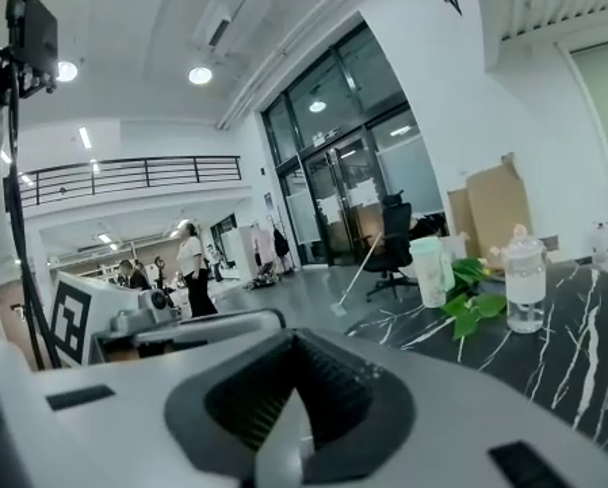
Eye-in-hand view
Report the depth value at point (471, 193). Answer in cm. I'd estimate 223.3 cm.
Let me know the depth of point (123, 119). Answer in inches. Its depth is about 136.7 in.
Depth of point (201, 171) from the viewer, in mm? Around 4716 mm.
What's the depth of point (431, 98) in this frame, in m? Its depth is about 2.276 m.
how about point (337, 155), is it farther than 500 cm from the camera nope
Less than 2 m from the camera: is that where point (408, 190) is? nope
